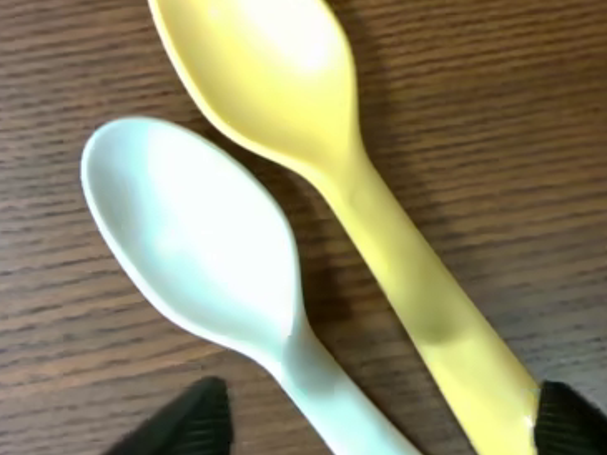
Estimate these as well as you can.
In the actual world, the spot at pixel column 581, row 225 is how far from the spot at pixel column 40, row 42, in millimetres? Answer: approx 128mm
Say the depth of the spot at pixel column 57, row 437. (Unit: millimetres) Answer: Depth: 132mm.
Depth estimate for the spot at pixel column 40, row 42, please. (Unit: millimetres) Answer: 120mm.
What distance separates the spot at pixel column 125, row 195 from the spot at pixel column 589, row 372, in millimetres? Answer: My estimate is 117mm.
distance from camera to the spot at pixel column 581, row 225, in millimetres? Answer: 123mm.
